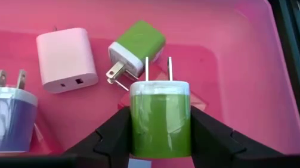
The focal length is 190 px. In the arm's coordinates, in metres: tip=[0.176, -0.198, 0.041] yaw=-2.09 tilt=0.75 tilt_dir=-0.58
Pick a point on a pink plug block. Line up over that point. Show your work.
Pink plug block: at (67, 57)
Where the gripper would land: (161, 115)
Error right in the picture ≈ -0.068 m
Error up in the picture ≈ 0.051 m
Picture right, in the arm's axes = (cos(yaw), sin(yaw)) = (cos(-2.09), sin(-2.09)) = (-0.496, -0.868)
Picture up, in the arm's axes = (-sin(yaw), cos(yaw)) = (0.868, -0.496)
Move = error right × picture right + error up × picture up = -0.068 × (-0.496, -0.868) + 0.051 × (0.868, -0.496) = (0.078, 0.034) m
New position = tip + move = (0.176, -0.198) + (0.078, 0.034) = (0.254, -0.164) m
Length of the move = √(0.078² + 0.034²) = 0.085 m
Already lined up (within 0.02 m)? 0.085 ≥ 0.02, so no
